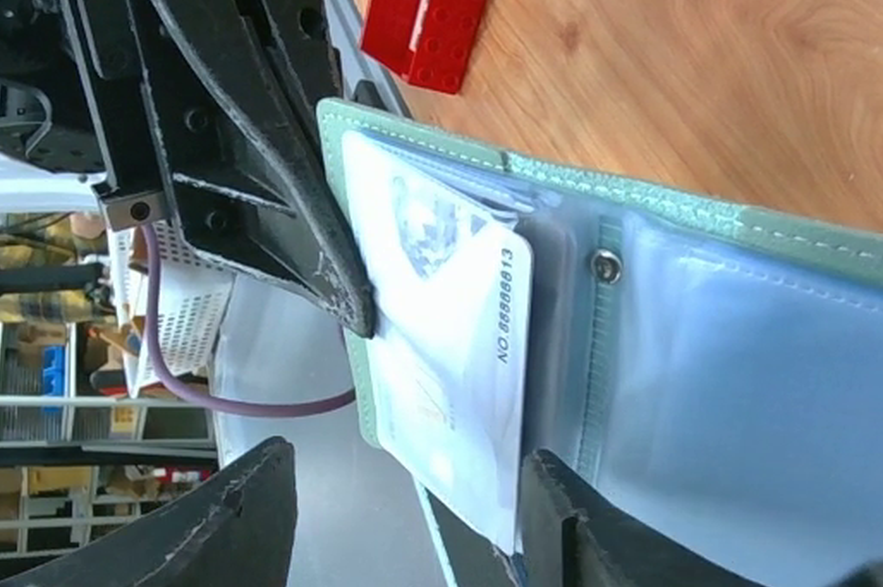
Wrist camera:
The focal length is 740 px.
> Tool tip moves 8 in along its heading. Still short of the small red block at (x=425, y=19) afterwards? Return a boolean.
true
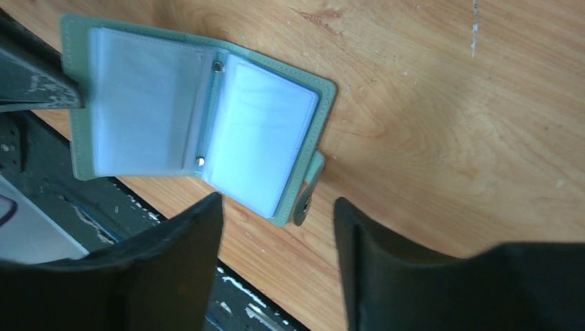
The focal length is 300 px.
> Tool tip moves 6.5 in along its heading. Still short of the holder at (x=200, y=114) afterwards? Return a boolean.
false
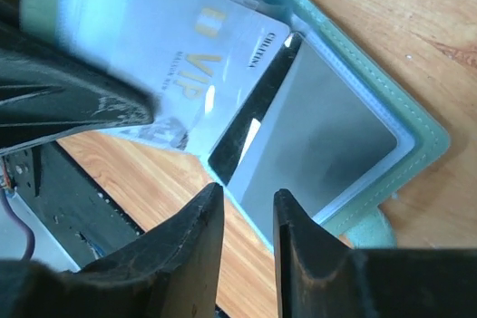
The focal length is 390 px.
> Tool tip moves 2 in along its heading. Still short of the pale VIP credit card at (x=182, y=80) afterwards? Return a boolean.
false
